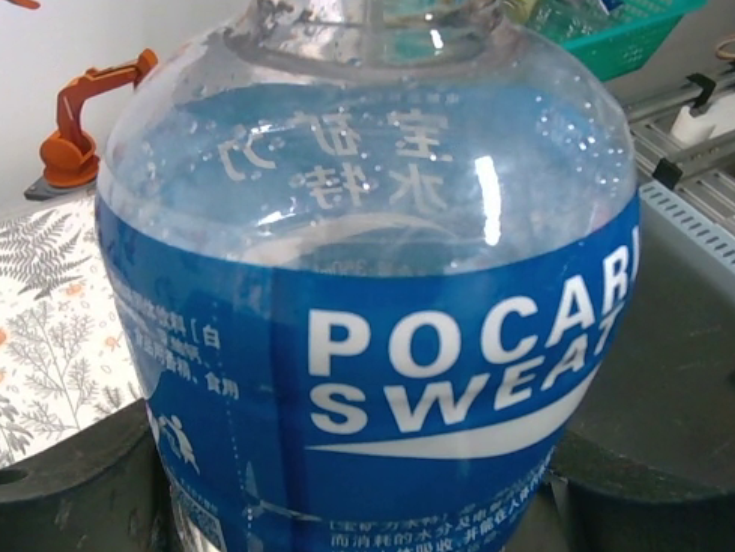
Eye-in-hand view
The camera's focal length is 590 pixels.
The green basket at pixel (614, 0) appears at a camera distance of 0.828 m.
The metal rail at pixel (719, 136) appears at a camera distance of 0.739 m.
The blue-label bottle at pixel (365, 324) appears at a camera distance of 0.051 m.
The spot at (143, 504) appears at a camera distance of 0.082 m.
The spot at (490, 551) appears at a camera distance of 0.077 m.
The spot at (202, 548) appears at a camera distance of 0.083 m.
